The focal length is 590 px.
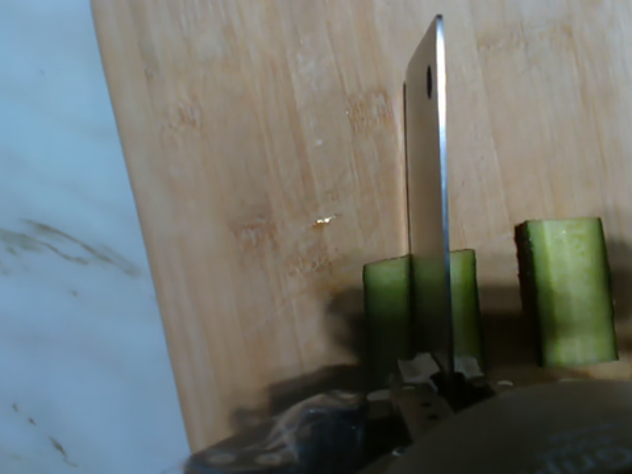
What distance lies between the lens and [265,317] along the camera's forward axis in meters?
0.262

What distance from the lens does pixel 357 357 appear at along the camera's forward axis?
263mm

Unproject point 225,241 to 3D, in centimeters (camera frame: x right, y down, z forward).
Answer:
(-3.9, 0.2, 26.0)

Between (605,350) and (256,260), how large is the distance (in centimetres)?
14.9

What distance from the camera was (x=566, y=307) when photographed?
0.775 feet

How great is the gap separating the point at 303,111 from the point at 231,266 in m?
0.074

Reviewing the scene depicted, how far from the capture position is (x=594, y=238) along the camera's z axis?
237 mm

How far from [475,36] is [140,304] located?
0.631ft

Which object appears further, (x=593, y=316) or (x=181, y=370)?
(x=181, y=370)

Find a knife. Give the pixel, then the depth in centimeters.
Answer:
(428, 198), 18.1 centimeters

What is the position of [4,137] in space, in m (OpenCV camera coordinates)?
(-0.142, -0.045, 0.278)

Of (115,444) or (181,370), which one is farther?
(115,444)

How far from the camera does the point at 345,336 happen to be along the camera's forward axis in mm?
262

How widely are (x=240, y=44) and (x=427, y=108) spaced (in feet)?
0.365

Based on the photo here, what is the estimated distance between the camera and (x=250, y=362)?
263 millimetres

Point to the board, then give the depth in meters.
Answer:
(258,198), 0.259 meters

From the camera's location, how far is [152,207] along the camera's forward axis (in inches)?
10.23

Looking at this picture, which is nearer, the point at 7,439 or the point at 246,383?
the point at 246,383

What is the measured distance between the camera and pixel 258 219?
10.22 inches
